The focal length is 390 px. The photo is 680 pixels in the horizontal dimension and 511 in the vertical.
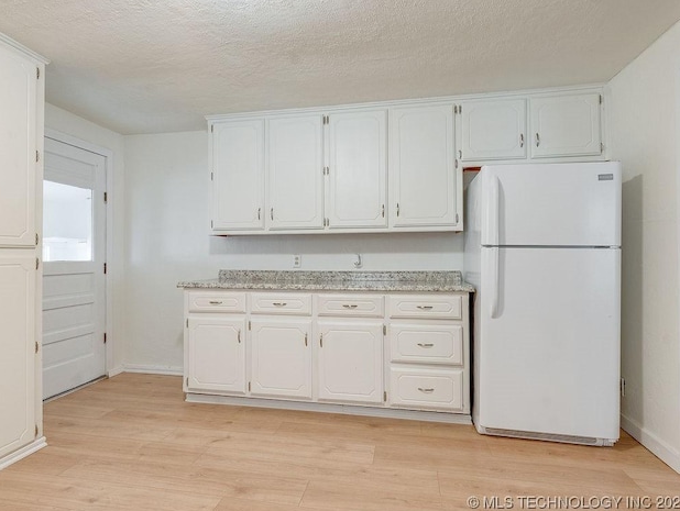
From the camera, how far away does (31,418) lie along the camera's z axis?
7.18ft

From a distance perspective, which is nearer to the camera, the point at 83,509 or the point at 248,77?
the point at 83,509

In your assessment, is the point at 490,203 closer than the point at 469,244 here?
Yes

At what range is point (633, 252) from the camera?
237cm

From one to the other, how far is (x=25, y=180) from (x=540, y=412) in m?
3.20

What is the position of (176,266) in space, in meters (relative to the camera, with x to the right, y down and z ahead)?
(-1.55, 0.10, 3.69)

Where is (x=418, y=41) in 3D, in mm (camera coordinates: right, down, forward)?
(428, -1167, 2112)

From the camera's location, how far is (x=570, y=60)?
234 centimetres

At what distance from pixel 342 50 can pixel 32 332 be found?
237 cm

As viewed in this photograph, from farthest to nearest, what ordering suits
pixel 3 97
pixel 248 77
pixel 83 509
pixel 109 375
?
pixel 109 375 → pixel 248 77 → pixel 3 97 → pixel 83 509

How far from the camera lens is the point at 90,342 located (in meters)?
3.48

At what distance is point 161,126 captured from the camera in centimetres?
354

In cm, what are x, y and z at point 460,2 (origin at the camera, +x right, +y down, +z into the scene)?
(56, -117, 179)

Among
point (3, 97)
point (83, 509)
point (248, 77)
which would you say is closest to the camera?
point (83, 509)

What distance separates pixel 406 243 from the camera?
320 centimetres

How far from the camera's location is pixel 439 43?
7.00 ft

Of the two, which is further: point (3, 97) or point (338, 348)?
point (338, 348)

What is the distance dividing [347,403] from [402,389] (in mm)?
407

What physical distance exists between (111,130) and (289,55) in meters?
2.29

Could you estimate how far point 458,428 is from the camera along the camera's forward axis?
255cm

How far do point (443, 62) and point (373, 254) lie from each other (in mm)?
1516

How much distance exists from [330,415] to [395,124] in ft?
7.15

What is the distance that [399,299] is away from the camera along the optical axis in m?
2.67
